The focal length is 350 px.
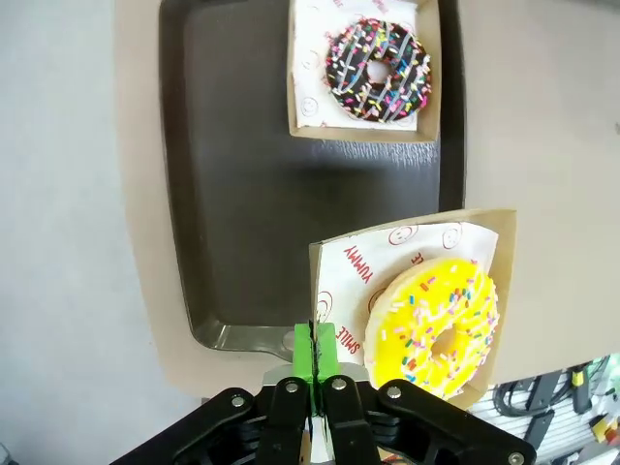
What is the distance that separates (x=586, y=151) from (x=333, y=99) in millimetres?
310

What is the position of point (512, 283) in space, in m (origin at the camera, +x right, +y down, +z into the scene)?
(0.243, 0.055, 0.368)

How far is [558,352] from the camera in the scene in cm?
39.9

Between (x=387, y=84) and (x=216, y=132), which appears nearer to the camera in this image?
(x=387, y=84)

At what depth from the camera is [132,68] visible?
308mm

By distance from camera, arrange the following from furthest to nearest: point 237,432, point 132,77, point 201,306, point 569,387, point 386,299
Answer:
point 569,387
point 201,306
point 132,77
point 386,299
point 237,432

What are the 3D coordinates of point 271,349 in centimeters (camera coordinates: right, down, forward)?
(-4.2, 12.5, 37.6)

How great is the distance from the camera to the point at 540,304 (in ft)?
1.232

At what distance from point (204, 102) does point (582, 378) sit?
2.853ft

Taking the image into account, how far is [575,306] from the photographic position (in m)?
0.377

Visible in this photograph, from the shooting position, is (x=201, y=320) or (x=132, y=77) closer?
(x=132, y=77)

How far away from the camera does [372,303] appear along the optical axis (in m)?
0.168

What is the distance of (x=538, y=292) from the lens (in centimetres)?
37.1

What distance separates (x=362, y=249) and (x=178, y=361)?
0.352 m

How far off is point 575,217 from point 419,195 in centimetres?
21.6

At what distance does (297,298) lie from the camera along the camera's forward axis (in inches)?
14.77

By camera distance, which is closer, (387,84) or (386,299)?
(386,299)

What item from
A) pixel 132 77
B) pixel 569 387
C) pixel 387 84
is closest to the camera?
pixel 387 84

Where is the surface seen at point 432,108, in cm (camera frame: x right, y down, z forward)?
(11.0, -11.5, 28.6)

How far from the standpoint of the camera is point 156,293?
15.00 inches

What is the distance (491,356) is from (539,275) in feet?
0.755

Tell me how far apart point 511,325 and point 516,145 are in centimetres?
22.1

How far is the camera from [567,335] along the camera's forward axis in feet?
1.281
